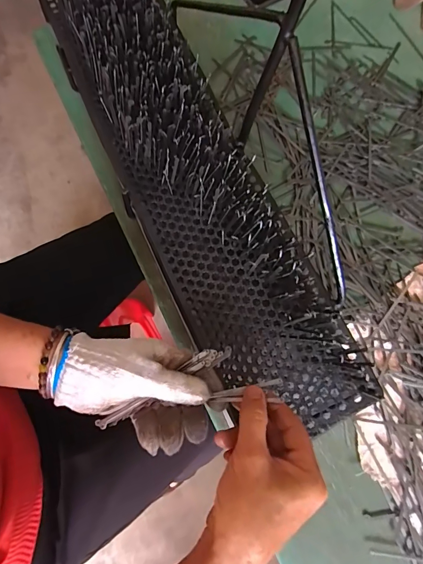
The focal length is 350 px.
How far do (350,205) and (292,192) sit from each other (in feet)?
0.268

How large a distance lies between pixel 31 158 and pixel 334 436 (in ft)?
3.954

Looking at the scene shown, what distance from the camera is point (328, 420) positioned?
344 mm

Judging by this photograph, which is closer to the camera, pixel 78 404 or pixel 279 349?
pixel 78 404

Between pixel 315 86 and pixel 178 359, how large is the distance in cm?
45.6

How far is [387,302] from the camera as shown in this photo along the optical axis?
45.4 centimetres

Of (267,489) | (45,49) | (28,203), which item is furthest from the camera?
(28,203)

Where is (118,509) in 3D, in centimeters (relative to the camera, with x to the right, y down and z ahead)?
(-11.6, 27.9, 44.5)

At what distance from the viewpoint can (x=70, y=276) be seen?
0.540 meters

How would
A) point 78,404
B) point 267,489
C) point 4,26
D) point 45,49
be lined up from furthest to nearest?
1. point 4,26
2. point 45,49
3. point 78,404
4. point 267,489

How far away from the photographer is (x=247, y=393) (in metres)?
0.303

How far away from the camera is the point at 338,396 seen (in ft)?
1.146

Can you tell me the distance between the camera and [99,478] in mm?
427

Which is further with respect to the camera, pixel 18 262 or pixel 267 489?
pixel 18 262

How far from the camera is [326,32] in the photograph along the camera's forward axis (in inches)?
21.30

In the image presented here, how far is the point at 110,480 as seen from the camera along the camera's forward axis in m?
0.435

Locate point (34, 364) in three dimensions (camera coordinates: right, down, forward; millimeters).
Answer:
(-145, 66, 283)

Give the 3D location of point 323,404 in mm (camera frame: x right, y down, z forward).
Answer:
(106, 116, 348)

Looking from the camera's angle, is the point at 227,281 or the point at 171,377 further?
the point at 227,281

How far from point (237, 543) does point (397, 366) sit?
0.298 meters

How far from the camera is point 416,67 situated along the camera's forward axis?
0.539 meters

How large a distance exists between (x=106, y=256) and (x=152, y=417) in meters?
0.308

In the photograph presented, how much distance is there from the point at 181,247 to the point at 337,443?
0.953 ft
